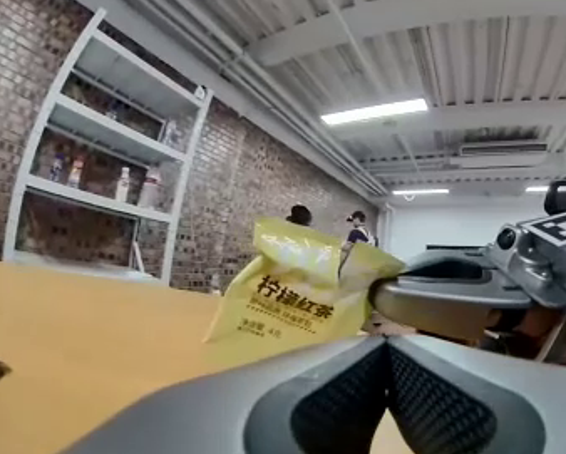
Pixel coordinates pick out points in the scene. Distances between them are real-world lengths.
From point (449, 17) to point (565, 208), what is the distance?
165.5 centimetres

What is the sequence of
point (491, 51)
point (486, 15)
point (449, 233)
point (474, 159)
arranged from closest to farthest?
point (486, 15)
point (491, 51)
point (474, 159)
point (449, 233)

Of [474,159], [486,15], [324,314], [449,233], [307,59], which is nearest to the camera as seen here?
[324,314]

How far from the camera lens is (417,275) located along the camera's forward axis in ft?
0.534

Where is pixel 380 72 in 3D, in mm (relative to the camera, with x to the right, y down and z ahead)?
(1012, -1794, 2453)

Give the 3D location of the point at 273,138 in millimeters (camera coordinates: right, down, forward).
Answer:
(-163, -1180, 3383)

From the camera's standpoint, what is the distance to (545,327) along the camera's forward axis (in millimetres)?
102

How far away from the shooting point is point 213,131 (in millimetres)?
2678

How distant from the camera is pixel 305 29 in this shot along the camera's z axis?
1.999 m

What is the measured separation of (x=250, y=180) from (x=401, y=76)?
217.0 centimetres

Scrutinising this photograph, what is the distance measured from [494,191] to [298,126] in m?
4.129

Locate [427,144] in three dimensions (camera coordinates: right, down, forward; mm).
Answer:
(2481, -1478, 3803)

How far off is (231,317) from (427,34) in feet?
9.054

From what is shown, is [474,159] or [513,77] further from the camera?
[474,159]

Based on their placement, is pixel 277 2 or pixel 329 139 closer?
pixel 277 2

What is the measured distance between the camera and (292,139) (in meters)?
3.621

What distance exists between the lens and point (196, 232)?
2601 mm

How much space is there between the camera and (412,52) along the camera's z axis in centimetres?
196.2

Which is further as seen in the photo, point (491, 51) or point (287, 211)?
point (287, 211)

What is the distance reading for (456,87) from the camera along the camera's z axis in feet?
7.464

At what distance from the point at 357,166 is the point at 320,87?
163.5 centimetres

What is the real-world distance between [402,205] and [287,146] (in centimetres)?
306.4

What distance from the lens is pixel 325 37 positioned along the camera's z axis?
6.132 ft
